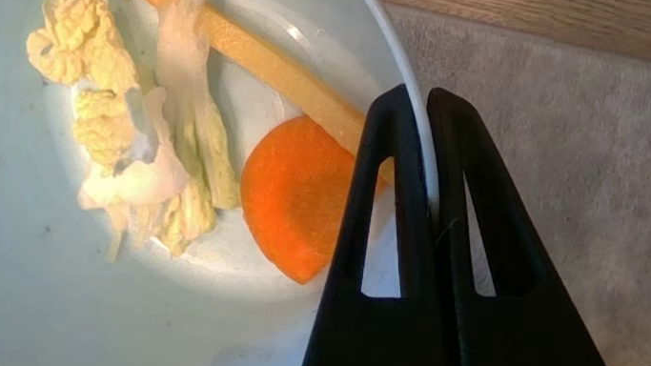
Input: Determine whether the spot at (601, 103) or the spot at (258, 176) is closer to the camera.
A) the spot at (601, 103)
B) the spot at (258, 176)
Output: B)
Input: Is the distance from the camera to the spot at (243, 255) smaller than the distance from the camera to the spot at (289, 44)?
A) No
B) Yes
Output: A)
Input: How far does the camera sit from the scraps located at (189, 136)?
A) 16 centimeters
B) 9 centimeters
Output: A)
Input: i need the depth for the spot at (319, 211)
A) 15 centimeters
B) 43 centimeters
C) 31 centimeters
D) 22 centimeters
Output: A)
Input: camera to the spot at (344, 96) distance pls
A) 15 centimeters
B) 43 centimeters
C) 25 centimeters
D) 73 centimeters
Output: A)
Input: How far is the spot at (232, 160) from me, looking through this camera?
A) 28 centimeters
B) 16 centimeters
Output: B)
